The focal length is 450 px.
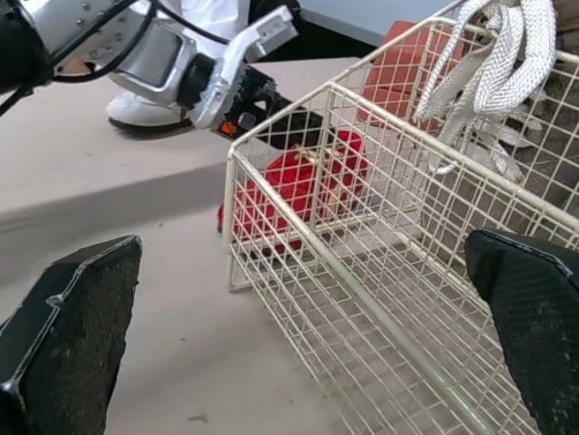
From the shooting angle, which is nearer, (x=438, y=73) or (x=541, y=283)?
(x=541, y=283)

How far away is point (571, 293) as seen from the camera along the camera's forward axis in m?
0.071

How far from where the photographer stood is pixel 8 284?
0.954 ft

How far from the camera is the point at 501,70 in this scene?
0.703 feet

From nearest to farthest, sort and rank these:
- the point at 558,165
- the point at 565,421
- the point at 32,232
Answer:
1. the point at 565,421
2. the point at 558,165
3. the point at 32,232

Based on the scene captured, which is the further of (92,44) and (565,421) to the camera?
(92,44)

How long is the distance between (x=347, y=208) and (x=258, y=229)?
0.082 m

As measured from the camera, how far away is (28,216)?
0.349 metres

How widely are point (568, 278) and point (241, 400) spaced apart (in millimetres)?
212

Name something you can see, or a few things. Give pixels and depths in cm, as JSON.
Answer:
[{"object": "white shoe", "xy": [136, 112], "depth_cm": 47.8}]

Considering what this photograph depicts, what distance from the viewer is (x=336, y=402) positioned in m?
0.258

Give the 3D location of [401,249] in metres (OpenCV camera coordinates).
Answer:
(0.089, 0.026, 0.367)

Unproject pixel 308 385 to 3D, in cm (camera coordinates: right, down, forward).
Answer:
(1.0, 9.7, 26.4)

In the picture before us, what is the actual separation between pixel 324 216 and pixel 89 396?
0.267 m

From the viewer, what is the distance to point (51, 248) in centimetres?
32.4

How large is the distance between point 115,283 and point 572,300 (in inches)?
3.07

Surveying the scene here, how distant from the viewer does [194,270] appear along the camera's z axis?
1.078 ft

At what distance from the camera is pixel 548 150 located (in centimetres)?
23.4
